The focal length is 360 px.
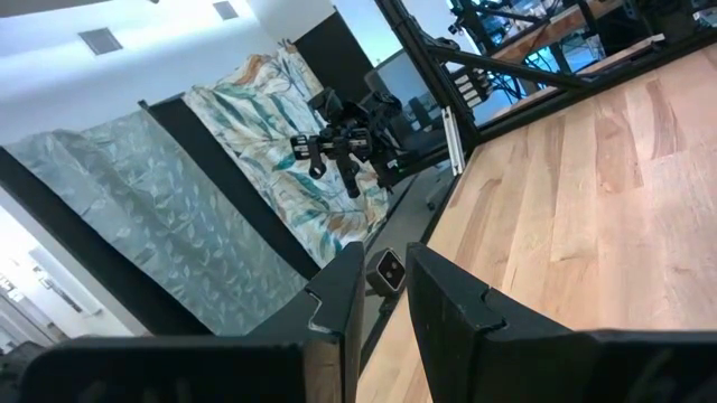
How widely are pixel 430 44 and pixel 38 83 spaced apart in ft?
9.395

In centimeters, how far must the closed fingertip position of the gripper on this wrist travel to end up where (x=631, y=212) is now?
34.9

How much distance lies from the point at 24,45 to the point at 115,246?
5.817ft

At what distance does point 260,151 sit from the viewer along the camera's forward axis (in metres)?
2.773

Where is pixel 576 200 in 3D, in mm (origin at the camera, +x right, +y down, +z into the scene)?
(251, 1, 416)

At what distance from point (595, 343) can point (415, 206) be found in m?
3.165

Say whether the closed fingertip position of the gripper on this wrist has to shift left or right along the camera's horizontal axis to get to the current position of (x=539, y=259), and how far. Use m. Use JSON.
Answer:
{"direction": "right", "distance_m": 0.177}

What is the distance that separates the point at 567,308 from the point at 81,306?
2235 millimetres

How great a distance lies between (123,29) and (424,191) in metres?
2.849

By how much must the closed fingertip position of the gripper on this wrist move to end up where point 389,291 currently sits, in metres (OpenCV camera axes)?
(0.031, 0.099, 0.362)

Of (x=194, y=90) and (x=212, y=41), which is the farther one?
(x=212, y=41)

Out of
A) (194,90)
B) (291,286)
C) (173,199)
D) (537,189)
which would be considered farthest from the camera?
(194,90)

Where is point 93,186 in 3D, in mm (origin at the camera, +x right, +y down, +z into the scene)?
(-1322, -70, 1816)

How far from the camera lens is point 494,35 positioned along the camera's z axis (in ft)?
6.731

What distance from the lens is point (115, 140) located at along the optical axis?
1.976 metres

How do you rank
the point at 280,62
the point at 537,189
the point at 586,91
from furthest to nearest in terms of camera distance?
the point at 280,62 → the point at 586,91 → the point at 537,189

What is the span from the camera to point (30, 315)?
1.812 m

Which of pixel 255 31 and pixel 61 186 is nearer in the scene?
pixel 61 186

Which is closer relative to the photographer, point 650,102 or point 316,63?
point 650,102

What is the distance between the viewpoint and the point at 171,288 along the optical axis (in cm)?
189.7

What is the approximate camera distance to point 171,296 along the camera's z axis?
1895 millimetres

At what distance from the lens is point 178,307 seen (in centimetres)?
189.4

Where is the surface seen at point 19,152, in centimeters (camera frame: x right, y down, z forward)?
(-154.7, -21.8, 165.8)

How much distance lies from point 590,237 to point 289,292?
222.8 centimetres

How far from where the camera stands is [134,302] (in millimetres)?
1775

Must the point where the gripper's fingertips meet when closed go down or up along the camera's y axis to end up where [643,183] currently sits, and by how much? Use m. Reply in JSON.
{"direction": "up", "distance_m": 0.036}

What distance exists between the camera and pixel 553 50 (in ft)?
5.236
